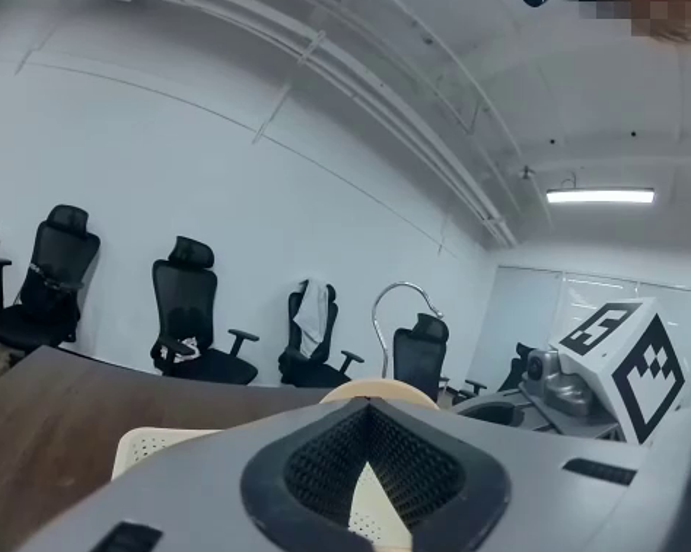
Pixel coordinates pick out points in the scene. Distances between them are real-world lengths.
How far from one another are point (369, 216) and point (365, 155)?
653 mm

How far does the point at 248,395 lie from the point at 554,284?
3.774 m

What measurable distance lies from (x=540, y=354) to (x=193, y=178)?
2.006 metres

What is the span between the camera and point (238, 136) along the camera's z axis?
1.555m

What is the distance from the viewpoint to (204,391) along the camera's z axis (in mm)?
496

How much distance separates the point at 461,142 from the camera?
2.513 metres

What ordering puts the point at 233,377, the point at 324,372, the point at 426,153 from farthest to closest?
the point at 426,153
the point at 324,372
the point at 233,377

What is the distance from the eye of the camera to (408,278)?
2491 mm

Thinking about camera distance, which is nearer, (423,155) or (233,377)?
(233,377)

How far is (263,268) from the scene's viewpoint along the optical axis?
5.718ft

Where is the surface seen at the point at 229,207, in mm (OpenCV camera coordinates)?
(-896, -534, 1589)

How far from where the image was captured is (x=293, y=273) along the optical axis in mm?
1864

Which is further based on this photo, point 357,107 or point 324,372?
point 357,107

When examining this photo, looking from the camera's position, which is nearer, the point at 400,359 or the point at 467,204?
the point at 400,359

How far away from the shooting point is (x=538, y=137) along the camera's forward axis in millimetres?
1998

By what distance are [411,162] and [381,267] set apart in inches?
54.52

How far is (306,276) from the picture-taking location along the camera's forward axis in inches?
75.61

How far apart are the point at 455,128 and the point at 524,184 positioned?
144.1cm

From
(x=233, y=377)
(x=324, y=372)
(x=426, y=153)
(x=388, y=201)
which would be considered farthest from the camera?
(x=388, y=201)

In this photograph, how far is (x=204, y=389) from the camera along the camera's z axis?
505 millimetres

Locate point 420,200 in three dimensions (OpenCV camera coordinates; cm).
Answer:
(91.4, -94.9, 256.2)

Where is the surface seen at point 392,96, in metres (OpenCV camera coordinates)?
(0.361, -1.487, 1.522)

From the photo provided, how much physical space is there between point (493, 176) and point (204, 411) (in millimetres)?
3856
